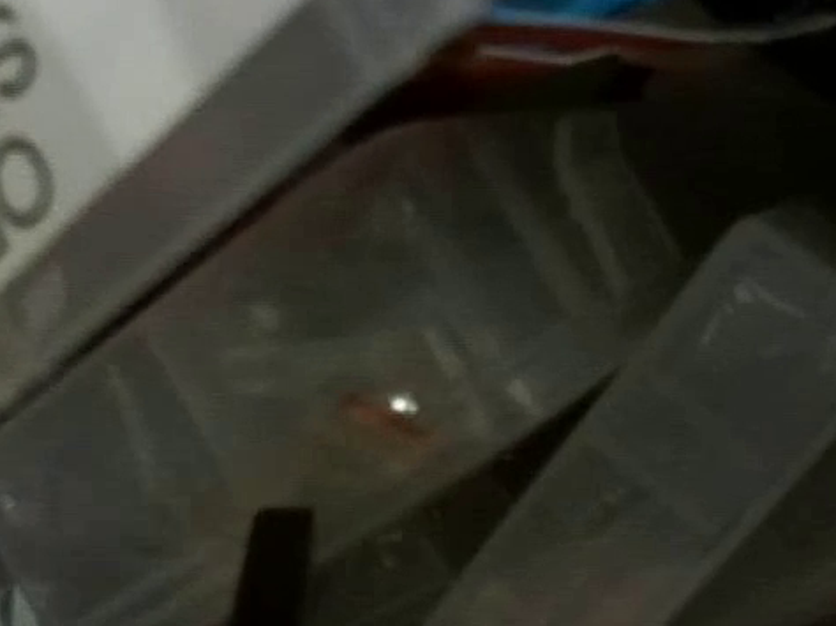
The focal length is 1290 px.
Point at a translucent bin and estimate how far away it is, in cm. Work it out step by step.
Location: (785, 335)
Edge pixels: (562, 447), (708, 572)
Size in pixels = √((708 - 562)² + (572 - 447)²) = 192 px
True size ≈ 2.2 cm
Depth = focal length × true size / size in pixels = 1290 × 2.2 / 192 = 14.8 cm
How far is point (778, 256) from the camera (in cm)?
14.3
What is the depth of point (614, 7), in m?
0.142
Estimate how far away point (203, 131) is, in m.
0.080
